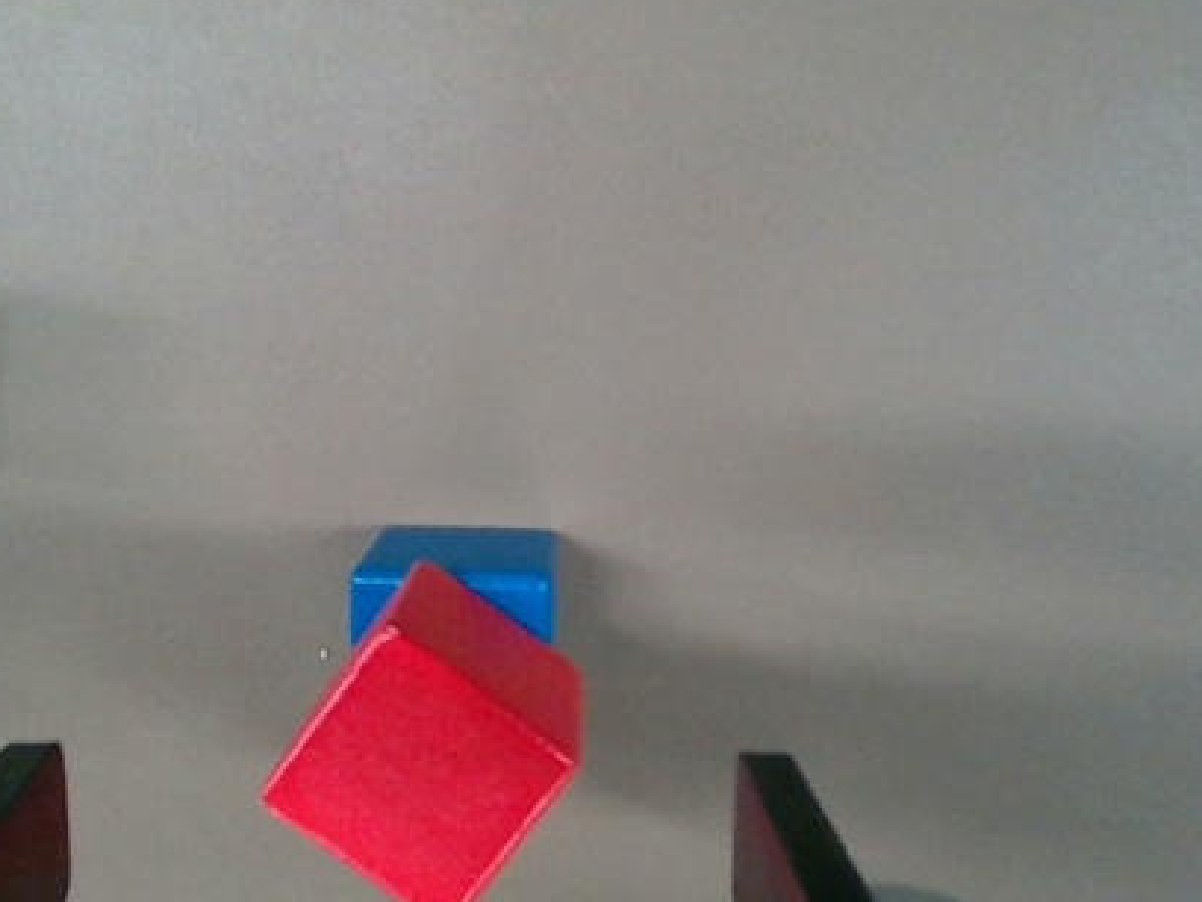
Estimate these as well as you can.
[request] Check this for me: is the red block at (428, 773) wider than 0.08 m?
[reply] No
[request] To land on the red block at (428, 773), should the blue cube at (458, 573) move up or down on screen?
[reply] down
